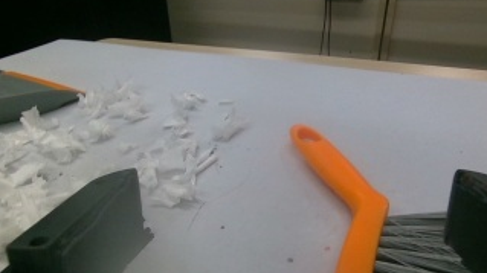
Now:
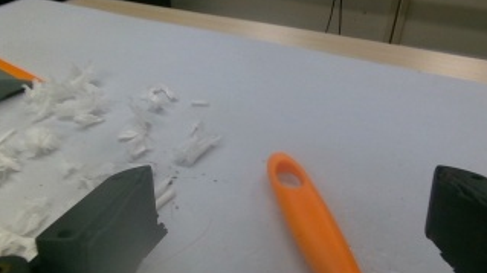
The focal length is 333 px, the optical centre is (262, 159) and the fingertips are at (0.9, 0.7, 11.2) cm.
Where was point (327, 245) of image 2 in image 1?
[346, 175]
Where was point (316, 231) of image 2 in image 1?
[336, 168]
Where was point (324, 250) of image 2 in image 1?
[343, 179]
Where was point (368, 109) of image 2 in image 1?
[367, 99]
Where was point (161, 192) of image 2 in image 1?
[205, 158]
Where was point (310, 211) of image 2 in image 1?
[329, 157]
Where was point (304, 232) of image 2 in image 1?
[325, 168]
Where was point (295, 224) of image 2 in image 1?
[317, 164]
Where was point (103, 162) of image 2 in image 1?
[155, 141]
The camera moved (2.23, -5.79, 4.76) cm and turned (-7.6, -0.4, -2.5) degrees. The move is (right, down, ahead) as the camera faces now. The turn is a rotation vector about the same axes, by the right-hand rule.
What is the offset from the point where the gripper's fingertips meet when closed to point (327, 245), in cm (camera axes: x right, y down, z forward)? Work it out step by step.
In image 1: (346, 175)
Lens distortion: small
With the camera's turn undone = (346, 175) rotated by (7.6, 0.4, 2.5) degrees = (349, 134)
Disparity in y = 134 - 245 = -111 px
Pixels from centre = 134 - 159 = -25 px
Depth = (focal length * move down - pixels from centre * move ahead) / disparity = (333 * (-5.79) - (-25) * 4.76) / (-111) = (-1928.07 - (-119)) / (-111) = -1809.07 / (-111) = 16.3 cm
Right of the camera = (x - centre x) * depth / focal length = (327 - 262) * 16.3 / 333 = 3.2 cm
Down from the camera = (y - centre y) * depth / focal length = (245 - 159) * 16.3 / 333 = 4.2 cm
Offset = (right, down, depth) - fingertips = (3.2, 4.2, 16.3) - (0.9, 0.7, 11.2) = (2.3, 3.5, 5.1) cm
If I closed now, would that point be between the fingertips? no
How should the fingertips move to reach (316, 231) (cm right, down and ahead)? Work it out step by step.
In image 1: (336, 168)
Lens distortion: small
With the camera's turn undone = (336, 168) rotated by (7.6, 0.4, 2.5) degrees = (339, 127)
Disparity in y = 127 - 231 = -104 px
Pixels from centre = 127 - 159 = -32 px
Depth = (focal length * move down - pixels from centre * move ahead) / disparity = (333 * (-5.79) - (-32) * 4.76) / (-104) = (-1928.07 - (-152.32)) / (-104) = -1775.75 / (-104) = 17.1 cm
Right of the camera = (x - centre x) * depth / focal length = (316 - 262) * 17.1 / 333 = 2.8 cm
Down from the camera = (y - centre y) * depth / focal length = (231 - 159) * 17.1 / 333 = 3.7 cm
Offset = (right, down, depth) - fingertips = (2.8, 3.7, 17.1) - (0.9, 0.7, 11.2) = (1.9, 3.0, 5.9) cm
If I closed now, would that point be between the fingertips? no
